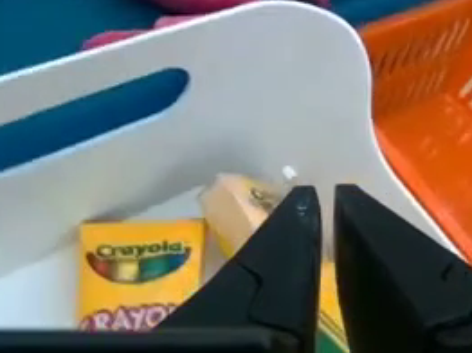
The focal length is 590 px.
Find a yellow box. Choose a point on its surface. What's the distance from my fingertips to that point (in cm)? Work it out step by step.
Where the fingertips would meet: at (322, 205), depth ≈ 11.0 cm
Yellow box: at (141, 260), depth ≈ 16.1 cm
Ahead = object depth - fingertip depth = 16.1 - 11.0 = 5.1 cm
Right of the fingertips ≈ -4.5 cm
Down from the fingertips ≈ 2.4 cm
Distance = √(ahead² + right² + down²) = √(5.1² + (-4.5)² + 2.4²) = 7.2 cm
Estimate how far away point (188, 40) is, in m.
0.146
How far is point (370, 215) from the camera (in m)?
0.091
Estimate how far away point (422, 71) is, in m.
0.246
